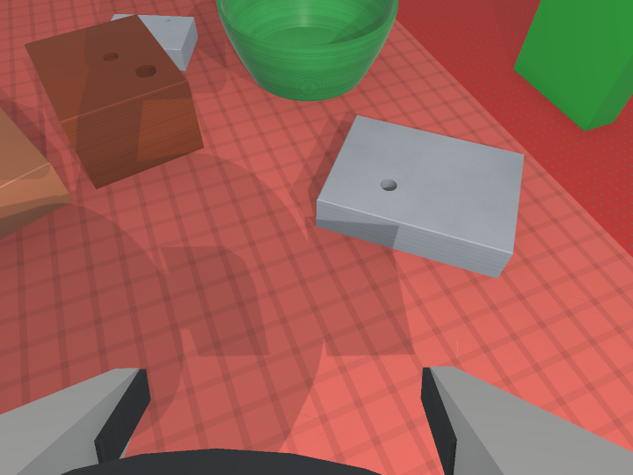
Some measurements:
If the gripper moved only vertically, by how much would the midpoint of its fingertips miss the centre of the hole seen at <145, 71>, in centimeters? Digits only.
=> 21
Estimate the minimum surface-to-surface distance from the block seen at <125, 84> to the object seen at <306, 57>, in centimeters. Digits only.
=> 4
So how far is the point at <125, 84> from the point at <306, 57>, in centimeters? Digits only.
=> 11
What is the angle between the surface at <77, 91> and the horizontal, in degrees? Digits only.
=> 0
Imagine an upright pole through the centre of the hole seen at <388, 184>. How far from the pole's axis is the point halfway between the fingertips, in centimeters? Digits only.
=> 14
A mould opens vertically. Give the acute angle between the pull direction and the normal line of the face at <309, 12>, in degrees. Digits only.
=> 67
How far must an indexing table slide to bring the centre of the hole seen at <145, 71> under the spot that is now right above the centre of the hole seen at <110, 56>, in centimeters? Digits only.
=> 3
